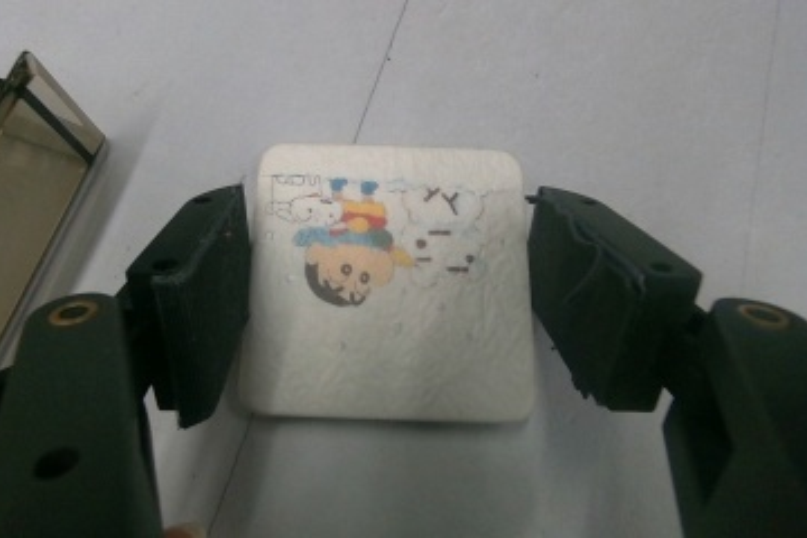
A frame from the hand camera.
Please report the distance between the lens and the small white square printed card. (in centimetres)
8.8

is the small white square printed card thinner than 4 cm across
no

